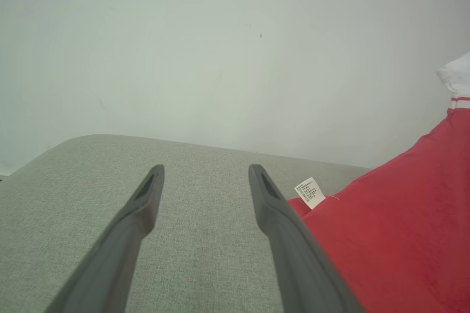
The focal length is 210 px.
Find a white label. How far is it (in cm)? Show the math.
Position in the image: (309, 190)
Opposite edges: (302, 182), (318, 203)
Apparent size = sqrt((318 - 302)^2 + (203 - 182)^2) = 26 px
True size ≈ 3.3 cm
Depth = focal length * true size / apparent size = 210 * 3.3 / 26 = 26.7 cm
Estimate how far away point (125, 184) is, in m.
0.30
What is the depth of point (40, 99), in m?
0.59
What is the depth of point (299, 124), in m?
0.60
